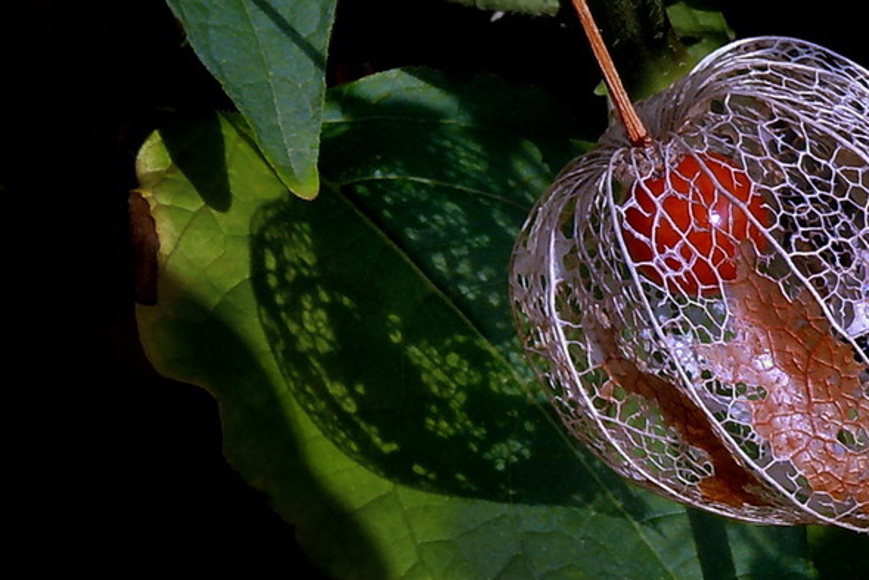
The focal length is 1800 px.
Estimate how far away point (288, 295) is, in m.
0.180
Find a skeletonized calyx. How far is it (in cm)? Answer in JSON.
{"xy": [772, 300], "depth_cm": 15.4}
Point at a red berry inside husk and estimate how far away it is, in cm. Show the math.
Location: (694, 223)
Edge pixels: (636, 266), (751, 182)
Size in the image = sqrt((751 - 636)^2 + (266 - 182)^2) = 142 px
Physical size ≈ 1.2 cm
Distance from the camera = focal length * physical size / size in the image = 1800 * 1.2 / 142 = 15.2 cm
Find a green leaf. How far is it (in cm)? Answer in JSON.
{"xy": [471, 433], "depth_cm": 18.0}
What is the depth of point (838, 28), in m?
0.229
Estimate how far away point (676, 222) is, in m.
0.152
